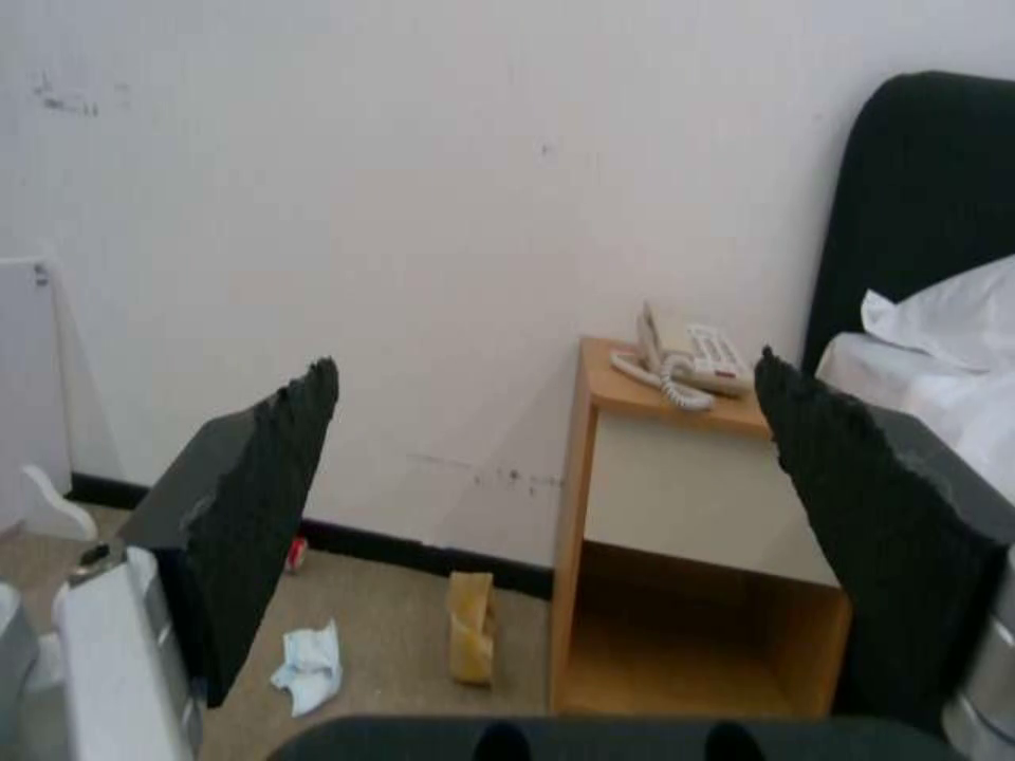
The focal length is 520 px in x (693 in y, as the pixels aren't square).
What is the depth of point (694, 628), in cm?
101.0
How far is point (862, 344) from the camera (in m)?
0.904
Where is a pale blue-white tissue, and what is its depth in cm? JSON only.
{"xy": [307, 661], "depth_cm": 89.9}
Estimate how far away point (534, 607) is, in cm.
116.2
